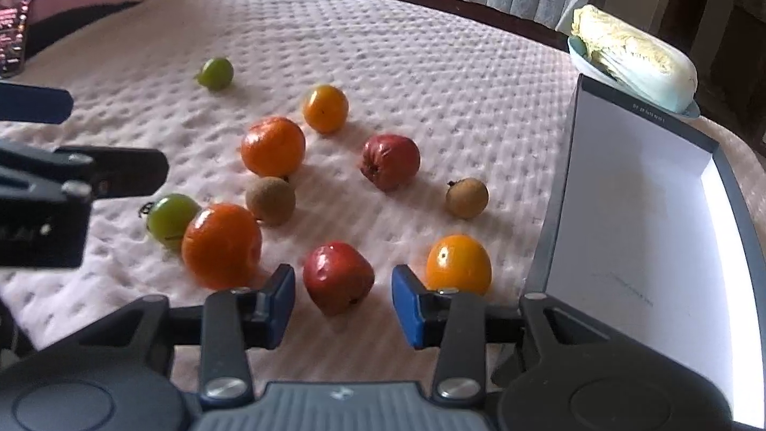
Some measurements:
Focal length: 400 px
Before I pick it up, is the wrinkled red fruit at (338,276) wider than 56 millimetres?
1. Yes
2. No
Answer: 2.
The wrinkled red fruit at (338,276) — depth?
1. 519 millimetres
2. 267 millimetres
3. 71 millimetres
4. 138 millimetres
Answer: 4.
